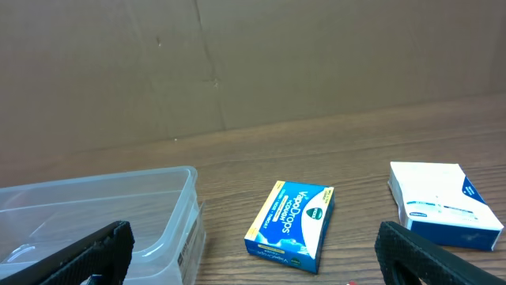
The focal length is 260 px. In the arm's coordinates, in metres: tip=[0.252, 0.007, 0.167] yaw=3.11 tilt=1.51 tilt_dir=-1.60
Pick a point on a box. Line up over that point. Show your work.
Box: pixel (285, 236)
Spot straight below the gripper: below the image
Gap right in the image ≈ 0.013 m
Gap up in the image ≈ 0.134 m
Image right, in the arm's axes = (cos(yaw), sin(yaw)) = (cos(3.11), sin(3.11)) = (-1.000, 0.032)
Image up, in the arm's axes = (-sin(yaw), cos(yaw)) = (-0.032, -1.000)
Move = gap right · image right + gap up · image up = 0.013 · (-1.000, 0.032) + 0.134 · (-0.032, -1.000) = (-0.017, -0.134) m
New position = tip + move = (0.252, 0.007) + (-0.017, -0.134) = (0.235, -0.127) m
Distance to move = √((-0.017)² + (-0.134)²) = 0.135 m
Already lined up (within 0.02 m)? 0.135 ≥ 0.02, so no
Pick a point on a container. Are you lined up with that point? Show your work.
Container: pixel (53, 212)
Spot straight below the gripper: below the image
Gap right in the image ≈ -0.297 m
Gap up in the image ≈ 0.194 m
Image right, in the arm's axes = (cos(yaw), sin(yaw)) = (cos(3.11), sin(3.11)) = (-1.000, 0.032)
Image up, in the arm's axes = (-sin(yaw), cos(yaw)) = (-0.032, -1.000)
Move = gap right · image right + gap up · image up = -0.297 · (-1.000, 0.032) + 0.194 · (-0.032, -1.000) = (0.291, -0.204) m
New position = tip + move = (0.252, 0.007) + (0.291, -0.204) = (0.543, -0.197) m
Distance to move = √(0.291² + (-0.204)²) = 0.355 m
Lined up (within 0.02 m)? 0.355 ≥ 0.02, so no
